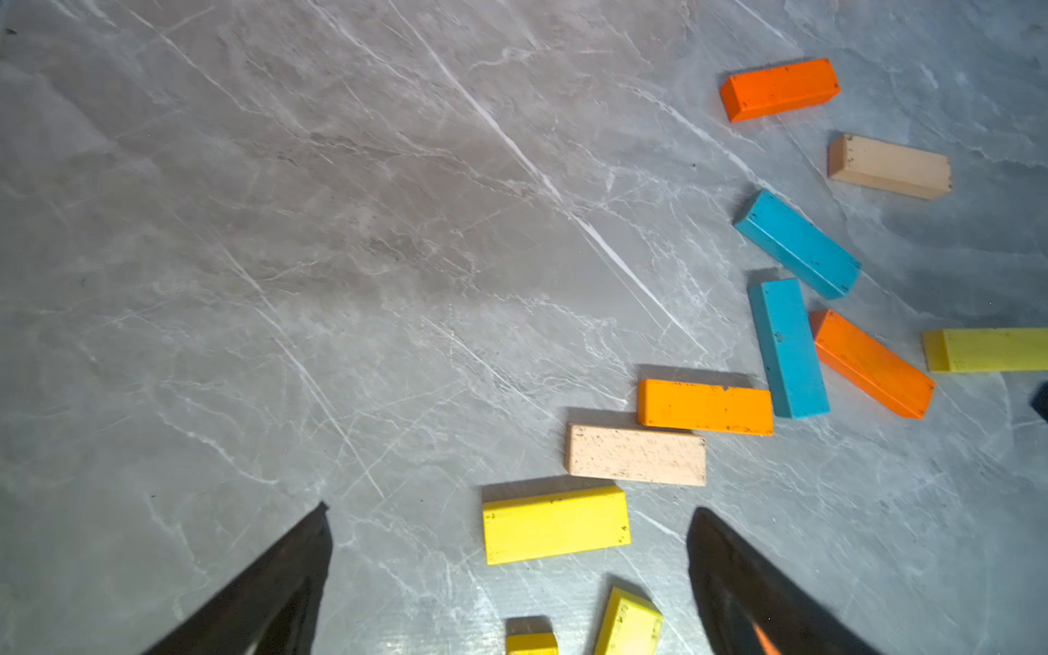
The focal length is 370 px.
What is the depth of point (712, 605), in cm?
8.7
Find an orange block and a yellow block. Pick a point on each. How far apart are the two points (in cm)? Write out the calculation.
Orange block: at (875, 369), depth ≈ 25.6 cm
Yellow block: at (573, 522), depth ≈ 22.0 cm
Gap across the image ≈ 23.1 cm
Depth gap = 25.6 - 22.0 = 3.6 cm
Distance = √(gap across the image² + depth gap²) = √(23.1² + 3.6²) = 23.4 cm
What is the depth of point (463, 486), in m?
0.232
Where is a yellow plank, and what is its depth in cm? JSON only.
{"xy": [631, 629], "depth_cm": 21.4}
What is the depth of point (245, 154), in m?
0.254
